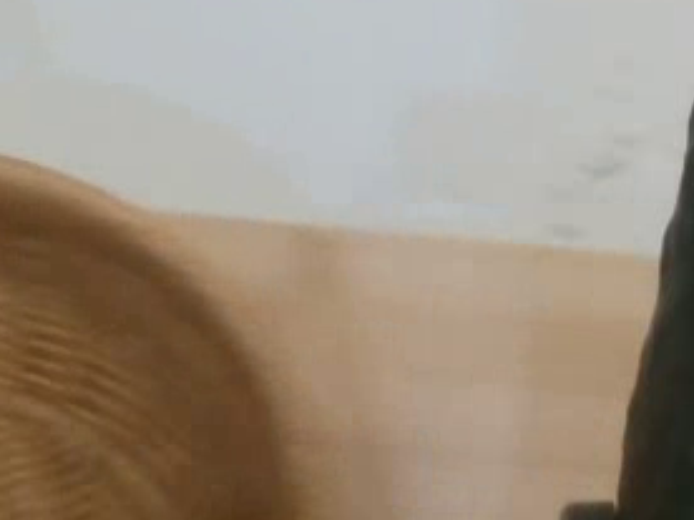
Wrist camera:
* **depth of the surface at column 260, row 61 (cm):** 50
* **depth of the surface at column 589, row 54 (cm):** 49
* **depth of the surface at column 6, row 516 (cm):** 42
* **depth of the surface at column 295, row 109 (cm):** 50
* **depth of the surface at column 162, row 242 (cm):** 39
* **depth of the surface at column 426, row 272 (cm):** 46
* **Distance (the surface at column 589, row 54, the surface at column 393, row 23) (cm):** 7
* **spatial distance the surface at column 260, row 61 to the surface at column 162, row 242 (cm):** 13
